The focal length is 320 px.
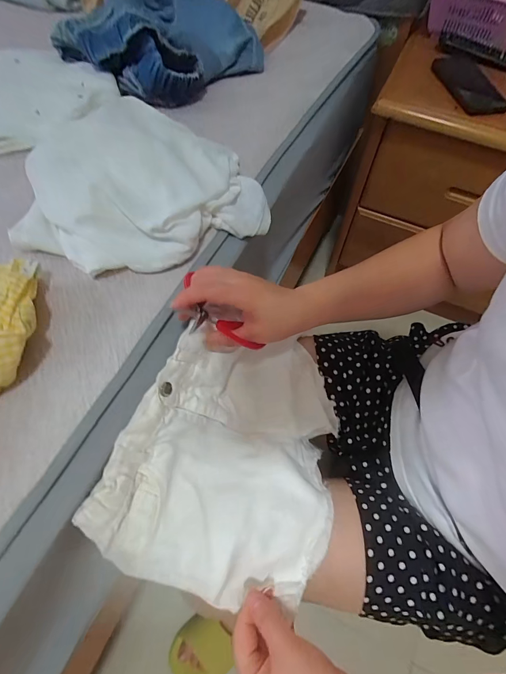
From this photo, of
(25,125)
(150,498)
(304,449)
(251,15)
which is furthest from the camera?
(251,15)

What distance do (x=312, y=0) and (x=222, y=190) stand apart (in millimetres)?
675

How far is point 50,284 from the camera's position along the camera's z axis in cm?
36.2

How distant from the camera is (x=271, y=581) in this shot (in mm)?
288

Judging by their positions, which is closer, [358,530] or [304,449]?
[358,530]

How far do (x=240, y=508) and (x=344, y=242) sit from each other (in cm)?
76.2

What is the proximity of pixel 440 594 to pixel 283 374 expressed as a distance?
0.898ft

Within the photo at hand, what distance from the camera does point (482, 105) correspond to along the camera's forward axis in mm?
671

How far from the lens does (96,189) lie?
0.355 meters

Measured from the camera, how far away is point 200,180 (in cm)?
39.9

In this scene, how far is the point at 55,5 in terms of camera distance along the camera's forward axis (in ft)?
2.549

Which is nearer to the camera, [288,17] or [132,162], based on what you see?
[132,162]

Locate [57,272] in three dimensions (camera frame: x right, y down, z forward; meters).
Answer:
(-0.213, -0.069, 0.368)

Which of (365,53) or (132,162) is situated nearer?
(132,162)

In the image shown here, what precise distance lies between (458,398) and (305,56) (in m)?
0.767

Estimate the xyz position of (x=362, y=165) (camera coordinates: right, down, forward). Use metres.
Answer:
(0.233, -0.357, 0.681)

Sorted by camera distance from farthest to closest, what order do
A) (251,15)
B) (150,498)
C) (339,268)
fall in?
1. (339,268)
2. (251,15)
3. (150,498)

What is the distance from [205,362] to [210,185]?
21.9cm

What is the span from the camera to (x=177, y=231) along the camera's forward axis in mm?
357

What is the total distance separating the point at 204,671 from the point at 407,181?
1033 mm

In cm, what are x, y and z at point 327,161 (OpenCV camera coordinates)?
(16.0, -36.8, 69.0)

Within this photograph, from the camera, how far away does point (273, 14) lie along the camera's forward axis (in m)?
0.608

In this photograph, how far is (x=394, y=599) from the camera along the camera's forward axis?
297 millimetres
